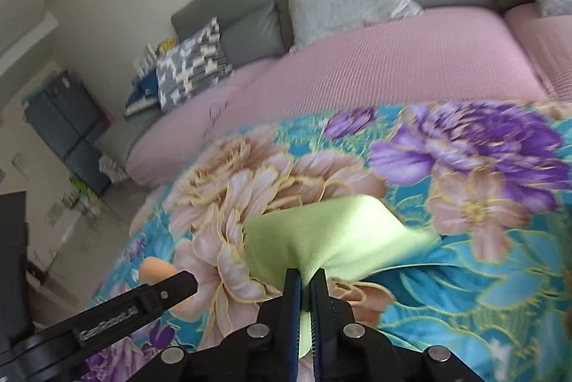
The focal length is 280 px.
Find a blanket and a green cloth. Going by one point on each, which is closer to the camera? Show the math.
Blanket: at (489, 173), depth ≈ 19.4 cm
Green cloth: at (352, 238), depth ≈ 13.1 cm
Depths: 13.1 < 19.4
Closer to the camera: green cloth
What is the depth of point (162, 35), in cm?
158.8
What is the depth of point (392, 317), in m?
0.164
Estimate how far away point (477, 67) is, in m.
0.303
